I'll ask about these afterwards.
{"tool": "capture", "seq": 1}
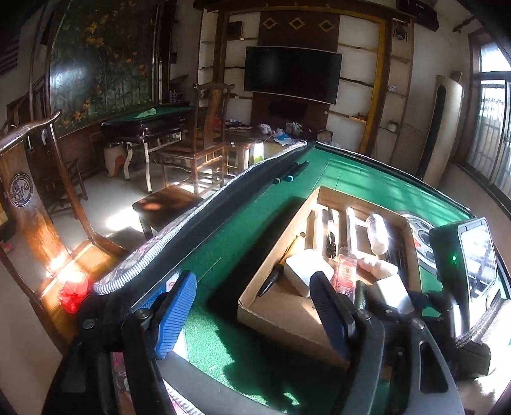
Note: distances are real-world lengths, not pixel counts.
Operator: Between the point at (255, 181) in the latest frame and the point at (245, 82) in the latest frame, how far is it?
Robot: 260.6 cm.
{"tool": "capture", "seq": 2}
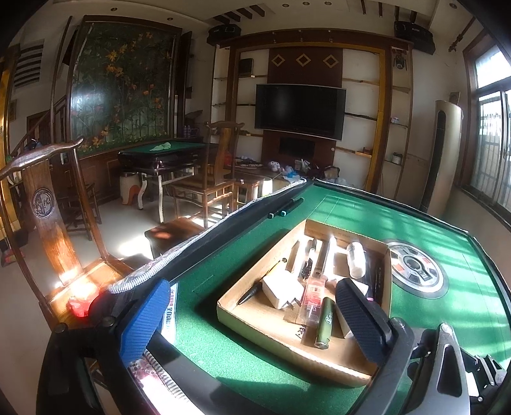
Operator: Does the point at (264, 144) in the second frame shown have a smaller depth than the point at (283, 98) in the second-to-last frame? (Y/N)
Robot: N.
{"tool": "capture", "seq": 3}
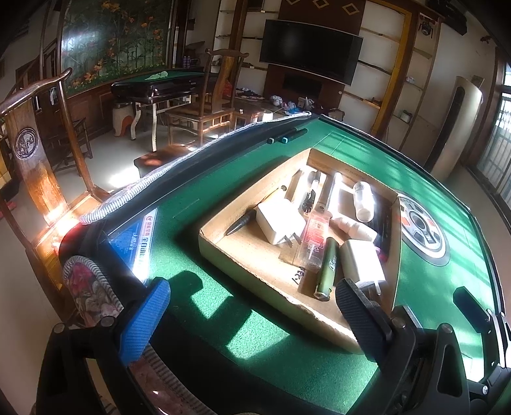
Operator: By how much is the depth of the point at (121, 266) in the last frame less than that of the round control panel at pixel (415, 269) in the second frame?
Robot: 16.6 cm.
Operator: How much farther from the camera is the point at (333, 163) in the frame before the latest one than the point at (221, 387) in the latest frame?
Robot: 240.0 cm.
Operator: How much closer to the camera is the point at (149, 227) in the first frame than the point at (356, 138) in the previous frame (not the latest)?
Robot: 135.3 cm.
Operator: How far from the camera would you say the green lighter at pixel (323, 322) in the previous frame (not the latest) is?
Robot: 21.4 cm.
